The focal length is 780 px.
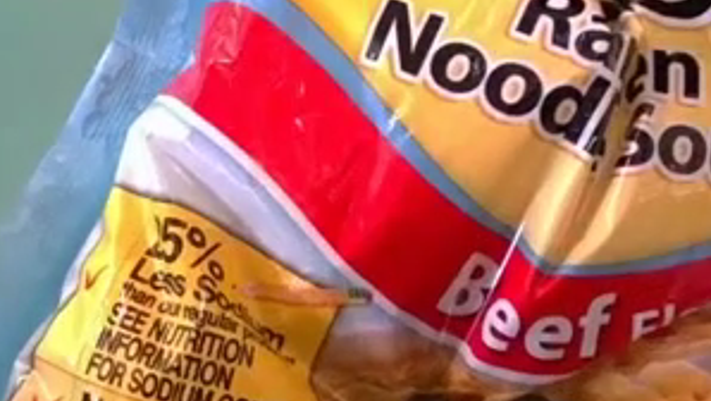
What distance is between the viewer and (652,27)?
0.292 ft

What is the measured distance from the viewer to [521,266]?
86mm

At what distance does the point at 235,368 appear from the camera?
9.5cm

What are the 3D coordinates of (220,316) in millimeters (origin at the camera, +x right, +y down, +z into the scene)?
(-16, 14, 95)

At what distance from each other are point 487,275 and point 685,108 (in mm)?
29

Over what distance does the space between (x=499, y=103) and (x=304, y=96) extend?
0.072 feet

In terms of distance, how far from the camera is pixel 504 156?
85 millimetres

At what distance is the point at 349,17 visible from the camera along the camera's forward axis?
0.088 metres

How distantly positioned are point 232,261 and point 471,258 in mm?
29

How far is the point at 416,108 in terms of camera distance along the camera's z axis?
86 millimetres

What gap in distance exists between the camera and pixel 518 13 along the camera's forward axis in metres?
0.086

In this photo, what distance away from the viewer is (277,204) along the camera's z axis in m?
0.092

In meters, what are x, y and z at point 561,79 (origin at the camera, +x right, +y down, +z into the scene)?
(0.023, -0.013, 0.085)

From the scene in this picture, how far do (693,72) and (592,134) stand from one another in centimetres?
1.5
